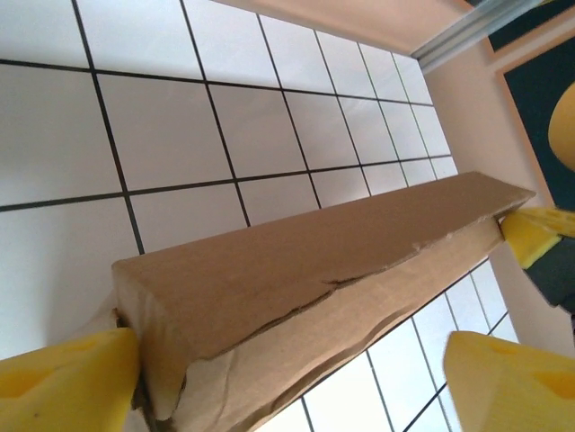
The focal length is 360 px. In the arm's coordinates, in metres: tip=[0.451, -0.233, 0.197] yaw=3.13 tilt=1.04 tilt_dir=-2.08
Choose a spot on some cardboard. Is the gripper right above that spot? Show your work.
Cardboard: at (252, 312)
Spot straight below the gripper: (104, 358)
Offset right in the picture ≈ -0.012 m (measured parallel to the ground, though from here the point appears right of the landing spot)
Offset up in the picture ≈ 0.008 m
Picture right, in the arm's axes = (cos(yaw), sin(yaw)) = (cos(3.13), sin(3.13)) = (-1.000, 0.012)
Picture up, in the arm's axes = (-sin(yaw), cos(yaw)) = (-0.012, -1.000)
Move = offset right × picture right + offset up × picture up = -0.012 × (-1.000, 0.012) + 0.008 × (-0.012, -1.000) = (0.012, -0.008) m
Target = tip + move = (0.451, -0.233) + (0.012, -0.008) = (0.463, -0.241) m
Length of the move = √(0.012² + (-0.008)²) = 0.014 m
Lined up (within 0.02 m)? 0.014 < 0.02, so yes
